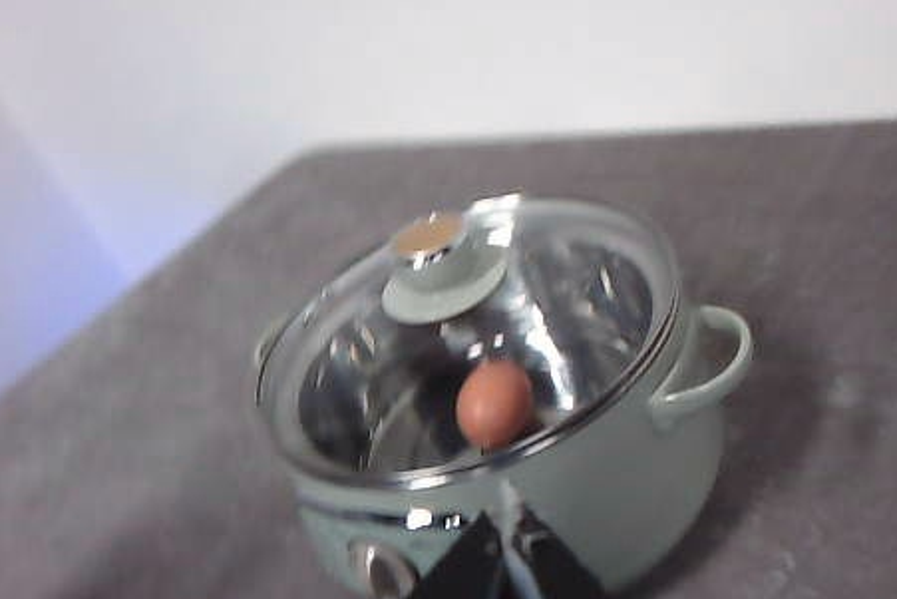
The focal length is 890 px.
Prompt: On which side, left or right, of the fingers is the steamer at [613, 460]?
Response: right

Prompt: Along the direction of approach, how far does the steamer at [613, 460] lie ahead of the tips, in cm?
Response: 25.8cm

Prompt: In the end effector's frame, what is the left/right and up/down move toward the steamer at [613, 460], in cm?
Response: right by 5.0cm; down by 12.5cm

